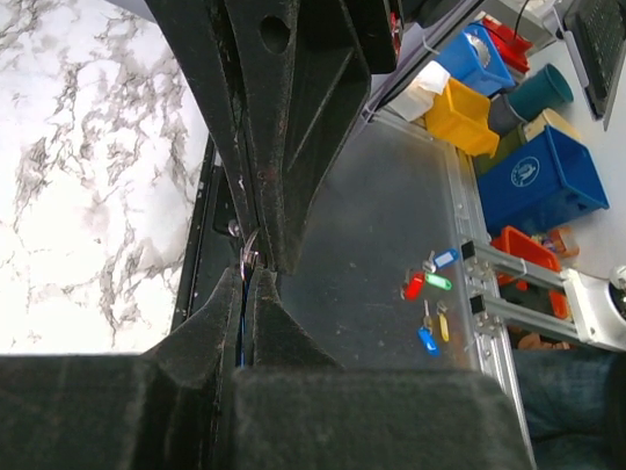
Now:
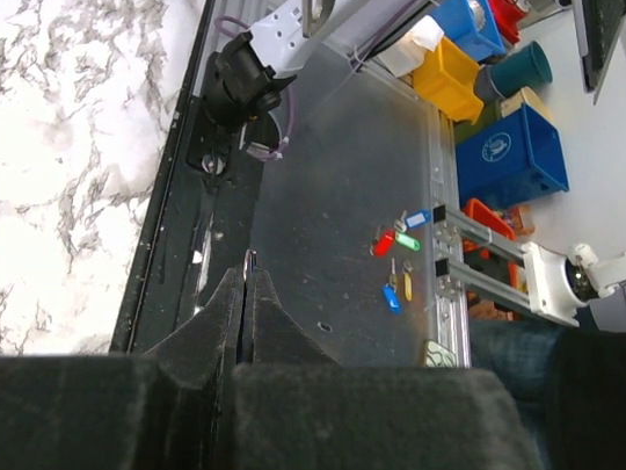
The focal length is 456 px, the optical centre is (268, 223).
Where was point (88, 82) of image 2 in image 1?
[119, 166]
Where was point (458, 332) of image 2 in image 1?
[503, 369]
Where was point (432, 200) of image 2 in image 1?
[460, 237]
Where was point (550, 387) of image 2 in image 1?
[613, 422]
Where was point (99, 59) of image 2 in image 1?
[127, 144]
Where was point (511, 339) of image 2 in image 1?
[562, 368]
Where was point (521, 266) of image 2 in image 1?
[562, 294]
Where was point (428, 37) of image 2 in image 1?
[434, 81]
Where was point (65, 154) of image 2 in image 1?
[102, 235]
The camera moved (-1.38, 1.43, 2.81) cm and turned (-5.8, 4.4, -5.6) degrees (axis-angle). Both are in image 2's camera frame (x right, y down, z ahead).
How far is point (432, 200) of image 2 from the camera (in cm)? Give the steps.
Match in image 1: (460, 237)
Lens distortion: small
With the camera's turn undone = (460, 237) rotated by (5.8, -4.4, 5.6) degrees = (420, 208)
Shift in x = 420 − 432 = -12 px
Pixels from centre = 420 − 268 = 152 px
Depth = (focal length × move right − pixels from centre × move ahead) ÷ shift = (456 × (-1.38) − 152 × 2.81) ÷ (-12) = (-629.28 − 427.12) ÷ (-12) = -1056.4 ÷ (-12) = 88.0 cm
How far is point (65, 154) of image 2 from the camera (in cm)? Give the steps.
Match in image 1: (102, 235)
Lens distortion: small
With the camera's turn undone = (102, 235) rotated by (5.8, -4.4, 5.6) degrees = (62, 170)
Shift in y = 170 − 154 = 16 px
Pixels from centre = 170 − 223 = -53 px
Depth = (focal length × move down − pixels from centre × move ahead) ÷ shift = (456 × 1.43 − (-53) × 2.81) ÷ 16 = (652.08 − (-148.93)) ÷ 16 = 801.01 ÷ 16 = 50.1 cm
